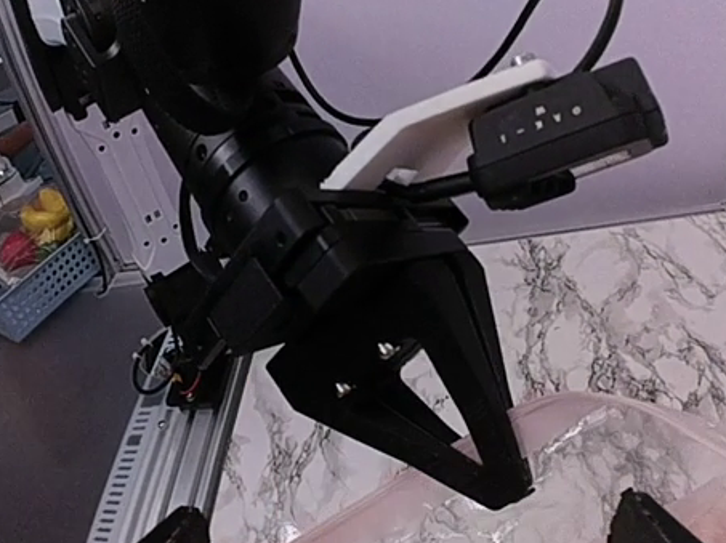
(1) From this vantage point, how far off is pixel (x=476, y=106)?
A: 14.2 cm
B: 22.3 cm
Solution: A
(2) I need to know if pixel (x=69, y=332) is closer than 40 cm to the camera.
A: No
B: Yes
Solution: A
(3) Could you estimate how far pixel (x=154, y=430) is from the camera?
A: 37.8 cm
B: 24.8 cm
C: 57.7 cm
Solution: C
